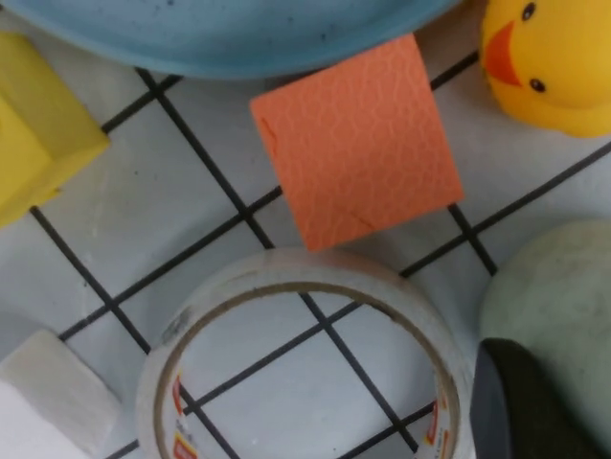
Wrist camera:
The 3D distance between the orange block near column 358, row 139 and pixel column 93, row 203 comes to 9.7 centimetres.
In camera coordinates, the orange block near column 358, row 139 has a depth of 14.1 centimetres.
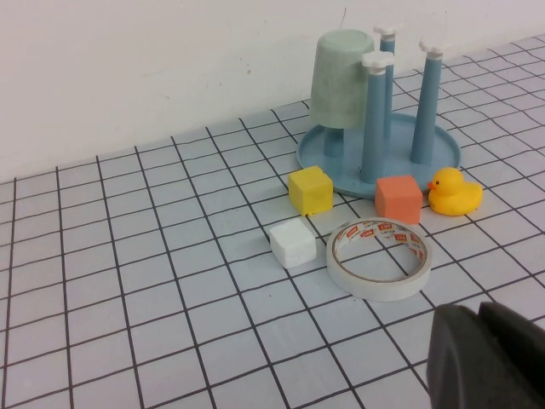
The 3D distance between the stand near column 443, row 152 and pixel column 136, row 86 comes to 34.5 centimetres.
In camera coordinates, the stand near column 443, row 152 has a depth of 56.2 centimetres.
